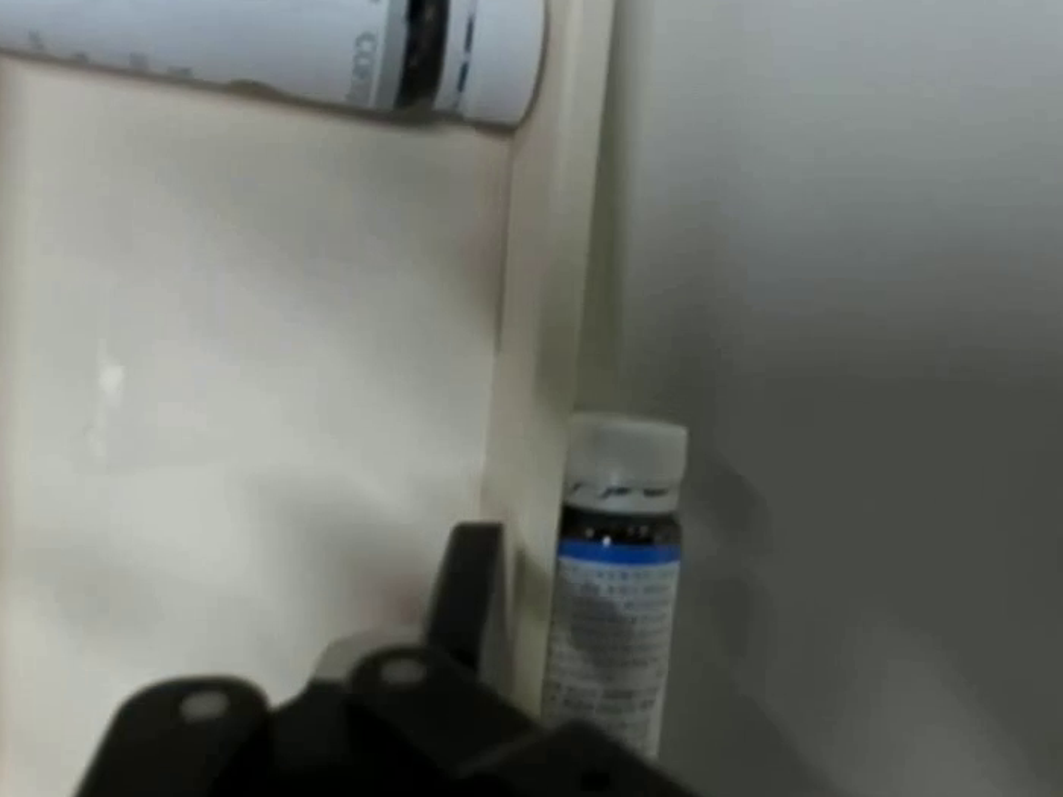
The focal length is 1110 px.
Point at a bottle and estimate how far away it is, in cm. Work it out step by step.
Position in the image: (618, 600)
Edges: (554, 577), (676, 590)
Apparent size = sqrt((676 - 554)**2 + (590 - 577)**2) = 123 px
Actual size ~ 2.0 cm
Distance = focal length * actual size / apparent size = 1110 * 2.0 / 123 = 18.0 cm
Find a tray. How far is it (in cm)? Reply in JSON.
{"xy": [552, 243], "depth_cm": 17.0}
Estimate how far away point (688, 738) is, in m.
0.209
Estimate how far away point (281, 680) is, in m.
0.185
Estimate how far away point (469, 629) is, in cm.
12.7
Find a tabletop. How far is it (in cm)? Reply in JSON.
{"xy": [946, 198], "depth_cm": 20.8}
